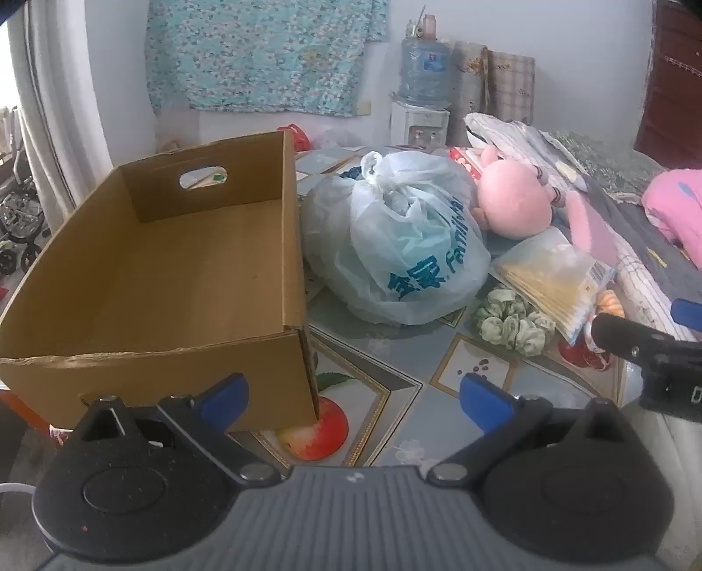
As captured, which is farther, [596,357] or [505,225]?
[505,225]

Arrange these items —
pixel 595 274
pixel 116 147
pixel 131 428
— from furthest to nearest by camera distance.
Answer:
pixel 116 147 → pixel 595 274 → pixel 131 428

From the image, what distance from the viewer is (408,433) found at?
0.24m

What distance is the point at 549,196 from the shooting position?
1.101 ft

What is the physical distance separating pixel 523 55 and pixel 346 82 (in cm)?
109.4

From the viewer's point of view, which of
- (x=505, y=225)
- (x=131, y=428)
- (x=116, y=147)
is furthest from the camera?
(x=116, y=147)

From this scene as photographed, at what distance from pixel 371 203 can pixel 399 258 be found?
2.20 inches

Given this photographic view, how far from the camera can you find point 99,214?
1.118 ft

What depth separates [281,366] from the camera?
7.19 inches

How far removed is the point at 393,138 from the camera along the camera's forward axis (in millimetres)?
1777

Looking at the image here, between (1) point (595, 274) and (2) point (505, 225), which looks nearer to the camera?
(1) point (595, 274)

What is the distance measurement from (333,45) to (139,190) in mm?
1566

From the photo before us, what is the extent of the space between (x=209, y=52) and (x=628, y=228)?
197.2 cm

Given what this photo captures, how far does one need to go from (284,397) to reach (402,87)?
5.990 ft

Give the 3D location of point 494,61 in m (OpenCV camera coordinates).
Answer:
(0.782, -1.339, 1.359)

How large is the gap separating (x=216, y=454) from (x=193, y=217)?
498 mm

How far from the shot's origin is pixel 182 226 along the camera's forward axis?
0.46m

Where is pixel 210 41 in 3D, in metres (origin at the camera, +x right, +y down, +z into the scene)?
(-0.788, -1.411, 1.238)

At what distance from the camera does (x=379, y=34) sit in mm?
1360

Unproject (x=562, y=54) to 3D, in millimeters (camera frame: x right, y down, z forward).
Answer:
(1317, -1558, 1312)

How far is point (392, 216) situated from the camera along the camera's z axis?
0.926ft

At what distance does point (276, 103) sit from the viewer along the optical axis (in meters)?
1.58

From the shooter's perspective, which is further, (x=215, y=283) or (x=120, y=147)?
(x=120, y=147)
